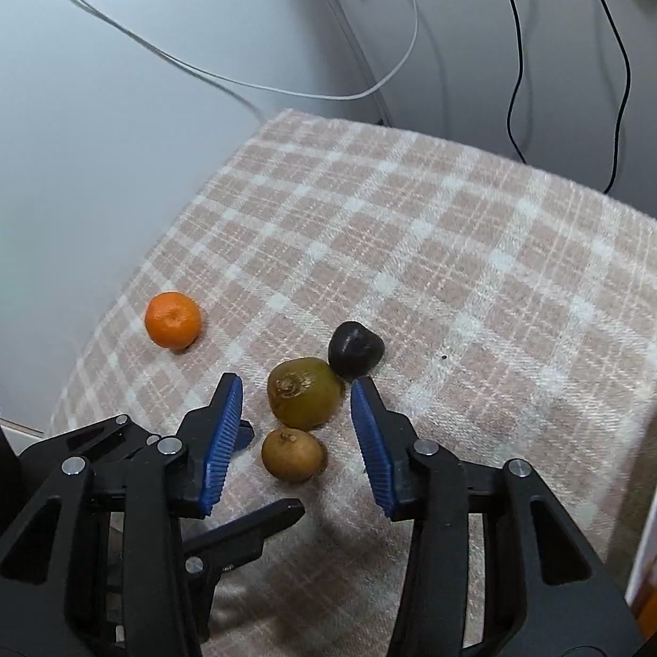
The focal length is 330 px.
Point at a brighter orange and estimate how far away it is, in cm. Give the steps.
Location: (172, 317)
Edge pixels: (166, 347), (180, 292)
Span in pixels = sqrt((180 - 166)**2 + (347 - 292)**2) = 57 px
True span ~ 3.6 cm
Depth = focal length * true span / span in pixels = 330 * 3.6 / 57 = 20.8 cm
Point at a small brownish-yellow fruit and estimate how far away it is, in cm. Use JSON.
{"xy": [294, 456], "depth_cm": 12.4}
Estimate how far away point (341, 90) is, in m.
0.357
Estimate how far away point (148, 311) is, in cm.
19.4
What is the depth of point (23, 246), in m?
0.207
